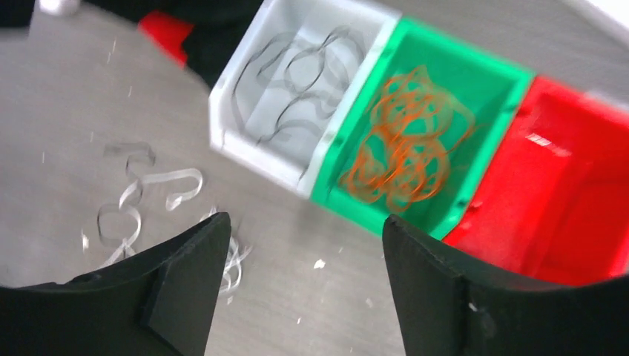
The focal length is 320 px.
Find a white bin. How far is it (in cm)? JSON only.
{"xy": [304, 85], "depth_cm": 35.1}
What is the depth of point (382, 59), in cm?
27.5
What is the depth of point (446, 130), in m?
0.333
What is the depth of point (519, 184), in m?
0.322
